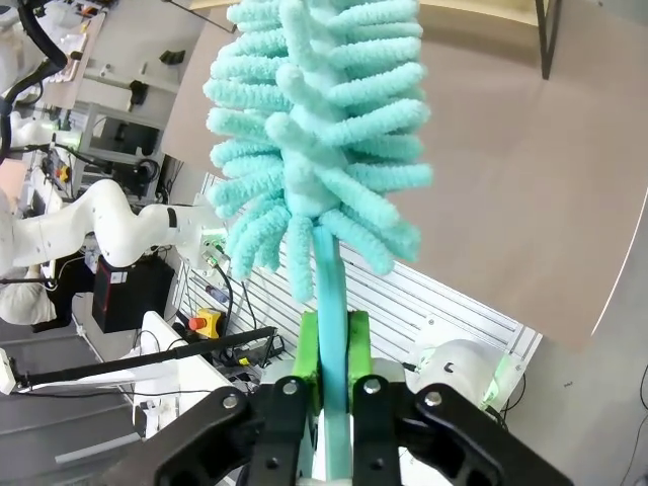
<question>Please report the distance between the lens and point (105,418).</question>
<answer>It's about 256.5 centimetres away.</answer>
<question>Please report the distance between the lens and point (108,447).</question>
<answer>It's about 231.6 centimetres away.</answer>
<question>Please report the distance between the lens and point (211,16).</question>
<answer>It's about 94.1 centimetres away.</answer>
